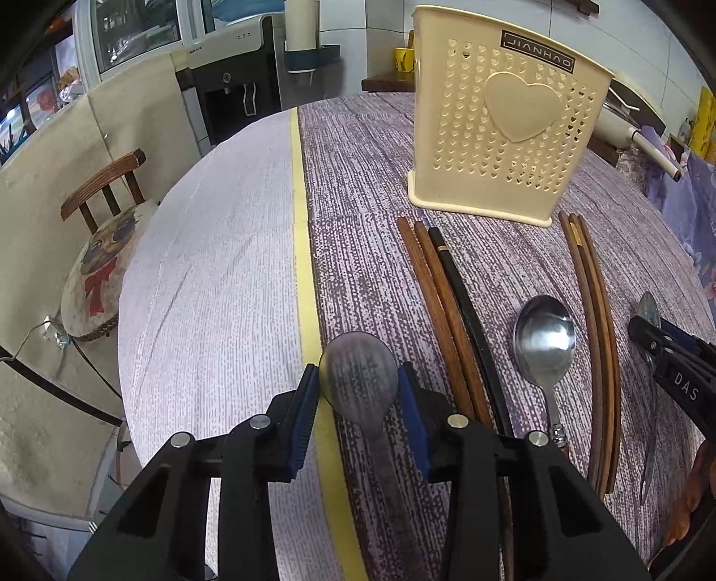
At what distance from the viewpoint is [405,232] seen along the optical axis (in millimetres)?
178

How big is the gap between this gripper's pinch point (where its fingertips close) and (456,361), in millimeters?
48

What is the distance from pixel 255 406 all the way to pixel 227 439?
5.6cm

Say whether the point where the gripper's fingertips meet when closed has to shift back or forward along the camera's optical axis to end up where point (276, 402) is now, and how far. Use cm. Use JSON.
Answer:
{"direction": "back", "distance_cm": 4.2}

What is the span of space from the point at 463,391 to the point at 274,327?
10.1 centimetres

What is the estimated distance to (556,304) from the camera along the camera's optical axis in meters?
0.122

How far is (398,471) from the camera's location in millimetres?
100

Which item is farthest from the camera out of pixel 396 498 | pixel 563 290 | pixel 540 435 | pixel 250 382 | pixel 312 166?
pixel 312 166

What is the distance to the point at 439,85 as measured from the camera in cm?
12.0

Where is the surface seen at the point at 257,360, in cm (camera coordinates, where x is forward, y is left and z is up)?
(13.2, 5.2, -3.1)

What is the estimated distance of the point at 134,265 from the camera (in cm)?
18.0

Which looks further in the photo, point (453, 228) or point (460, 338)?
point (453, 228)

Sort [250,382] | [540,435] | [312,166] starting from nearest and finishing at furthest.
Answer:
[540,435]
[250,382]
[312,166]

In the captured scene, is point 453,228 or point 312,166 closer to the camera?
point 453,228

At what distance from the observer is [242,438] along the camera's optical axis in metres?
0.065

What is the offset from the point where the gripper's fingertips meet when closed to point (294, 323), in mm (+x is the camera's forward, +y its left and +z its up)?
(13, 34, 22)

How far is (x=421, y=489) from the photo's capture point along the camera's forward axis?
0.311 feet

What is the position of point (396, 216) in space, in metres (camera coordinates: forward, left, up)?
(0.194, -0.027, 0.062)

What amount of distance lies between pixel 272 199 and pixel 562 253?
0.800ft

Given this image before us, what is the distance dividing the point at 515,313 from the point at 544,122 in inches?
5.12

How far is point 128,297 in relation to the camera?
0.159 m

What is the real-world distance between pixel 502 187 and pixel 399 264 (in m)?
0.105

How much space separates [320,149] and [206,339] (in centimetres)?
23.3

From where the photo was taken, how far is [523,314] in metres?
0.122

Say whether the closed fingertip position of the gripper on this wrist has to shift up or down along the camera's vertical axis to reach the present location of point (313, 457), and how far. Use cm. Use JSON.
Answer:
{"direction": "down", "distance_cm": 3.3}

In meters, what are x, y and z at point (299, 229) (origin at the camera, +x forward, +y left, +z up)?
(0.188, 0.043, 0.051)

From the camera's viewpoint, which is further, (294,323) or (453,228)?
(453,228)
